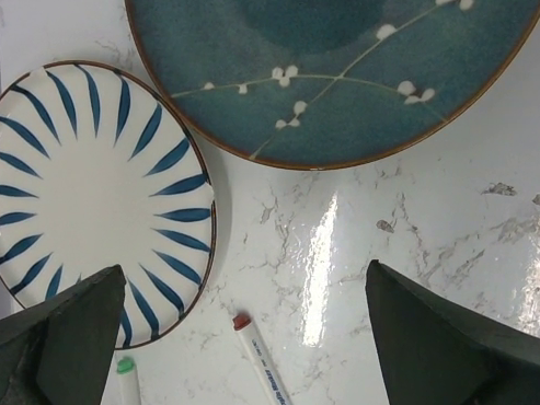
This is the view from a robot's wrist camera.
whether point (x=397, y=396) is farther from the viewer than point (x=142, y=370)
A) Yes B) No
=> B)
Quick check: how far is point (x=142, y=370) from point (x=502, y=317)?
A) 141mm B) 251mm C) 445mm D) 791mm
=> B)
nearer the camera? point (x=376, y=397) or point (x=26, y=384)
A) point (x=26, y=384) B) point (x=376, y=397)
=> A)
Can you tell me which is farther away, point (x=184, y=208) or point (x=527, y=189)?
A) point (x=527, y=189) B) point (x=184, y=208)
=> B)
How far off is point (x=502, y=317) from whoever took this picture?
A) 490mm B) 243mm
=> B)
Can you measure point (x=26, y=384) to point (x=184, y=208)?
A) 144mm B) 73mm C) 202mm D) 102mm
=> C)
